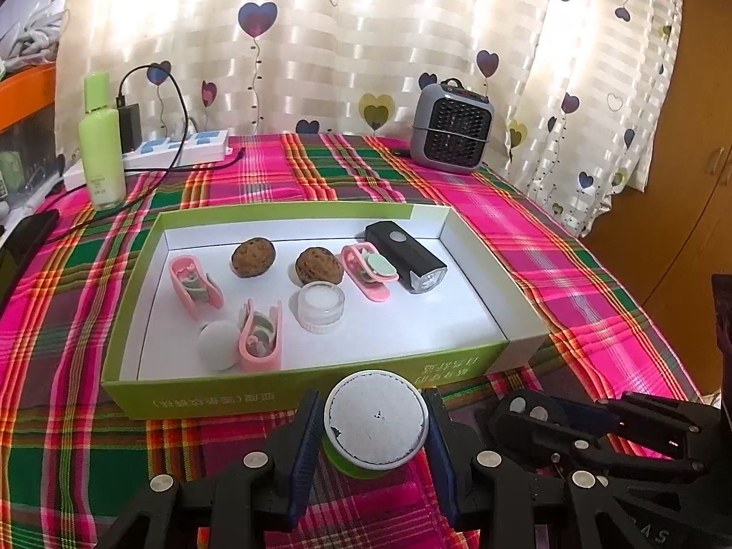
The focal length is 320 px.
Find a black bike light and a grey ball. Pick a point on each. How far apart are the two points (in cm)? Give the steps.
Black bike light: pixel (405, 257), depth: about 22.0 cm
Grey ball: pixel (218, 343), depth: about 14.7 cm
Difference across the image: about 11.3 cm
Depth difference = 22.0 - 14.7 = 7.3 cm
Total distance = sqrt(difference across the image^2 + depth difference^2) = sqrt(11.3^2 + 7.3^2) = 13.5 cm
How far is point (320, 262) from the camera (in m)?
0.19
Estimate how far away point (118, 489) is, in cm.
10.0
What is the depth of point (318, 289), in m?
0.19
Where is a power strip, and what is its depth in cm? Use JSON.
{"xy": [183, 147], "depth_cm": 31.7}
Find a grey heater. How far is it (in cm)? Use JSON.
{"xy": [452, 127], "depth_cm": 38.6}
